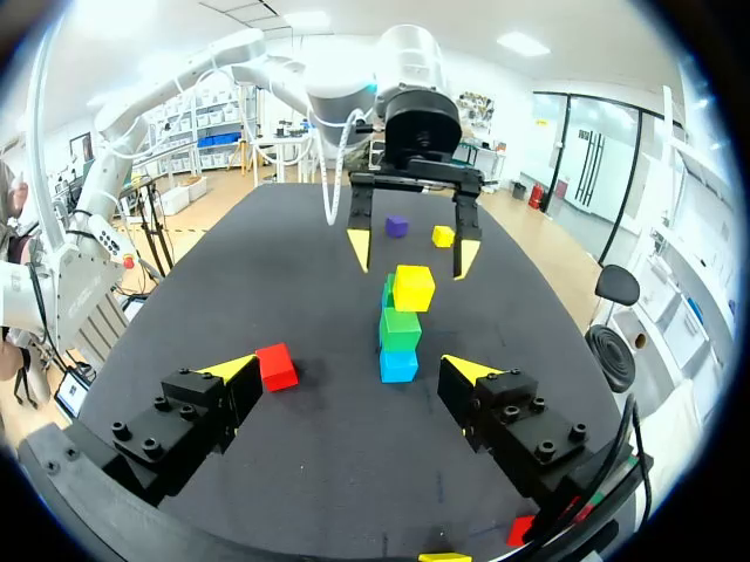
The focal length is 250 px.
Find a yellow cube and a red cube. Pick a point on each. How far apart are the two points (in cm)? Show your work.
Yellow cube: at (415, 283), depth: about 20.5 cm
Red cube: at (277, 369), depth: about 19.1 cm
Difference across the image: about 13.7 cm
Depth difference = 20.5 - 19.1 = 1.4 cm
Distance = sqrt(difference across the image^2 + depth difference^2) = sqrt(13.7^2 + 1.4^2) = 13.8 cm
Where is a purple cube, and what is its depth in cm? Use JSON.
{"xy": [396, 225], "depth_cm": 44.0}
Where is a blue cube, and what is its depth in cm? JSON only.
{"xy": [400, 365], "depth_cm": 20.8}
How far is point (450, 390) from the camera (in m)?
0.09
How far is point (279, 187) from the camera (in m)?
0.64
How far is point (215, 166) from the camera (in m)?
3.71
